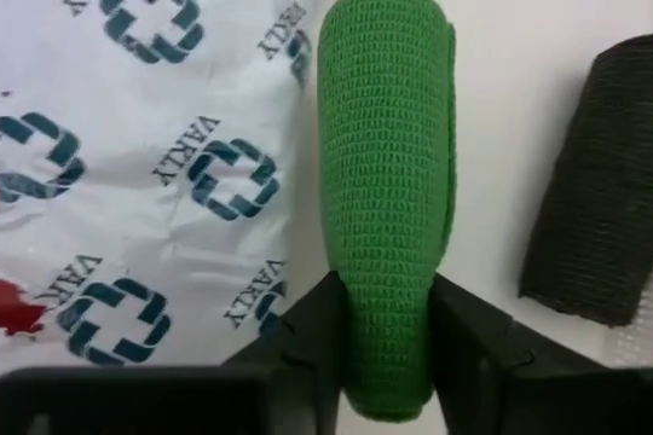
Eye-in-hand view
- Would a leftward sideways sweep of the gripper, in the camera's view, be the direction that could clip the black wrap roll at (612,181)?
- No.
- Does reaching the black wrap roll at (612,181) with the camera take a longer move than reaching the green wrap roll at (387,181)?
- Yes.
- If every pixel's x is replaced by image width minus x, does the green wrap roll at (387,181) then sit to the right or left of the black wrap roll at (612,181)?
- Right.
